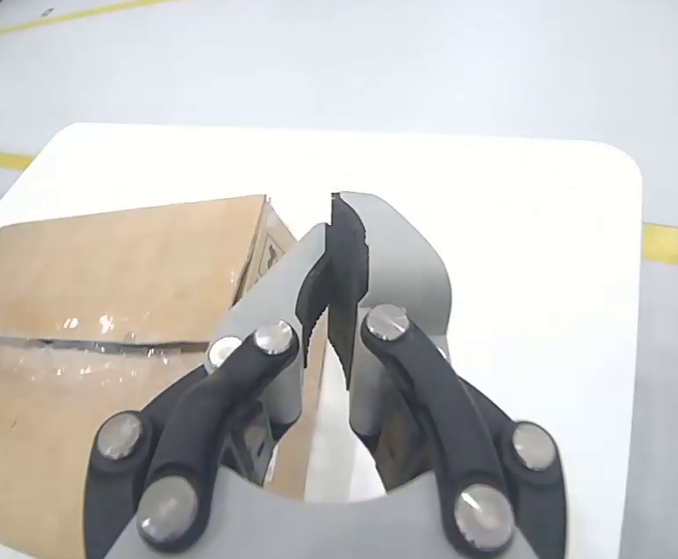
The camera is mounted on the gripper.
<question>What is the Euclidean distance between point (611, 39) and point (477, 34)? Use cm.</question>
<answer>~47.4 centimeters.</answer>
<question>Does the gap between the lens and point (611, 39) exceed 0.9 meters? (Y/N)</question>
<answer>Y.</answer>
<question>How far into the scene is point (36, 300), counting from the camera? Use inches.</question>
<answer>~13.3 inches.</answer>
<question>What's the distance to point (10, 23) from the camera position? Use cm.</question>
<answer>~319.5 centimeters.</answer>
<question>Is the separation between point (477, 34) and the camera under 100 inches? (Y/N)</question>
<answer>Y.</answer>
